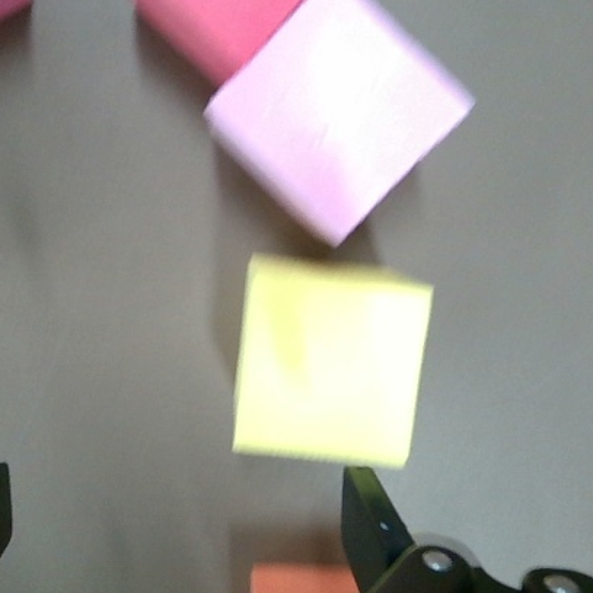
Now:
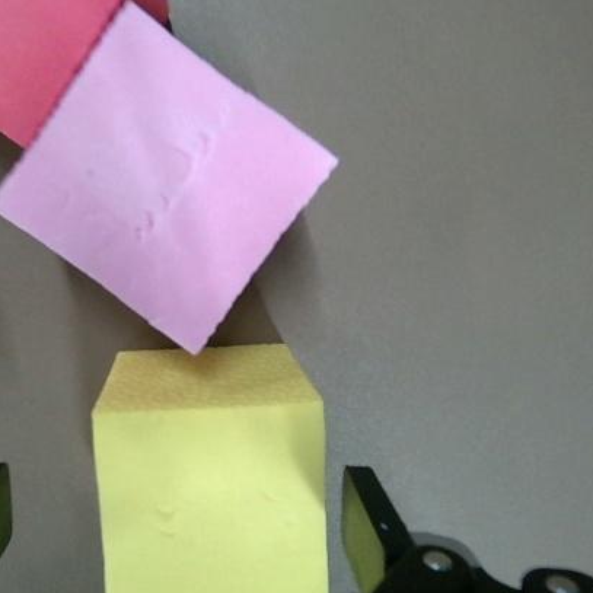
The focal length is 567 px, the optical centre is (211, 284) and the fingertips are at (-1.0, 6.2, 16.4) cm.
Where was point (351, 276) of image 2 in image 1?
[451, 226]
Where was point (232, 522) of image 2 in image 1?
[344, 378]
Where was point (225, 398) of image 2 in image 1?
[353, 281]
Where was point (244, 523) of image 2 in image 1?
[353, 380]
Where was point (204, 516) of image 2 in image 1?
[323, 369]
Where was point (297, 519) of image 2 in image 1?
[396, 384]
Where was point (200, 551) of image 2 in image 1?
[315, 397]
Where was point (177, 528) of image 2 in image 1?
[299, 375]
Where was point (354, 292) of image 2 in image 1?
[451, 239]
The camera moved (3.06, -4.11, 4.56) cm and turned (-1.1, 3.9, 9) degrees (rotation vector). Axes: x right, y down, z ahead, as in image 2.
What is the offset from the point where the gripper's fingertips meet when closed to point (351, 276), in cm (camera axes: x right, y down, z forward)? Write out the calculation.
Match in image 1: (451, 226)
Lens distortion: small
With the camera's turn undone = (451, 226) rotated by (1.1, -3.9, -9) degrees = (395, 184)
Shift in y = 184 - 276 = -92 px
Pixels from centre = 184 - 284 = -100 px
Depth = (focal length * move down - pixels from centre * move ahead) / shift = (567 * (-4.11) - (-100) * 4.56) / (-92) = (-2330.37 - (-456)) / (-92) = -1874.37 / (-92) = 20.4 cm
Right of the camera = (x - centre x) * depth / focal length = (351 - 211) * 20.4 / 567 = 5.0 cm
Down from the camera = (y - centre y) * depth / focal length = (276 - 284) * 20.4 / 567 = -0.3 cm
Offset = (right, down, depth) - fingertips = (5.0, -0.3, 20.4) - (-1.0, 6.2, 16.4) = (6.0, -6.5, 4.0) cm
Is that point where the fingertips would close? no
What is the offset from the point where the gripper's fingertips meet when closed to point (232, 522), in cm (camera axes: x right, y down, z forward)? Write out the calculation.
Match in image 1: (344, 378)
Lens distortion: small
With the camera's turn undone = (344, 378) rotated by (1.1, -3.9, -9) degrees = (316, 347)
Shift in y = 347 - 522 = -175 px
Pixels from centre = 347 - 284 = 63 px
Depth = (focal length * move down - pixels from centre * move ahead) / shift = (567 * (-4.11) - 63 * 4.56) / (-175) = (-2330.37 - 287.28) / (-175) = -2617.65 / (-175) = 15.0 cm
Right of the camera = (x - centre x) * depth / focal length = (232 - 211) * 15.0 / 567 = 0.6 cm
Down from the camera = (y - centre y) * depth / focal length = (522 - 284) * 15.0 / 567 = 6.3 cm
Offset = (right, down, depth) - fingertips = (0.6, 6.3, 15.0) - (-1.0, 6.2, 16.4) = (1.6, 0.1, -1.4) cm
Is that point where the fingertips would close? yes
